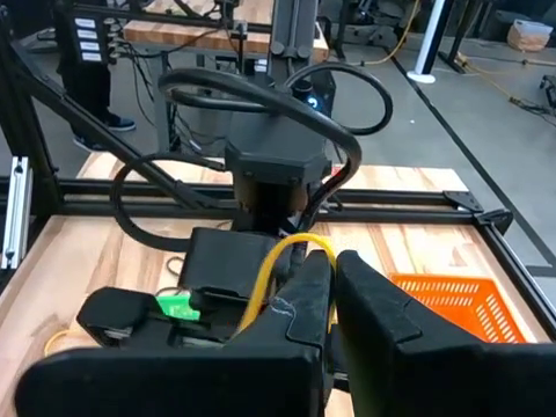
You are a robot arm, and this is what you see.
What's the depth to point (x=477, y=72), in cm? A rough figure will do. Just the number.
408
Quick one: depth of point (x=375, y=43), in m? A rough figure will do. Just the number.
4.43
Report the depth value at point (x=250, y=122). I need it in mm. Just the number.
221
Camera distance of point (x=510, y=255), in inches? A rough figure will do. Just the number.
24
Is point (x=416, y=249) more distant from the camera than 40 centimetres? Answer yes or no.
Yes
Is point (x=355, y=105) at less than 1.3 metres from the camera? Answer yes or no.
No
